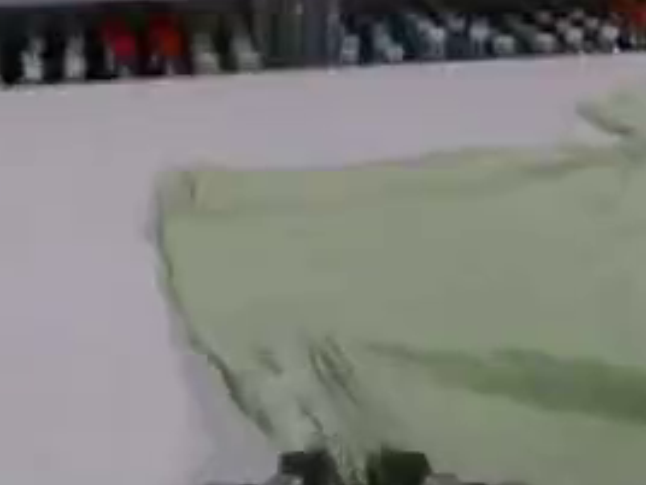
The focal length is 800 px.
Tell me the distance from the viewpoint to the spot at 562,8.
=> About 168.3 centimetres.
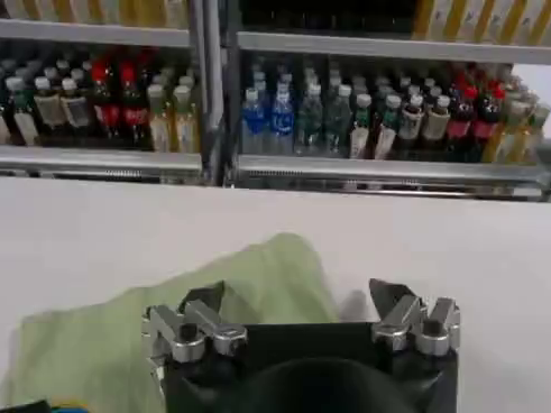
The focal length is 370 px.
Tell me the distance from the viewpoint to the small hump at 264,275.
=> About 23.1 centimetres.
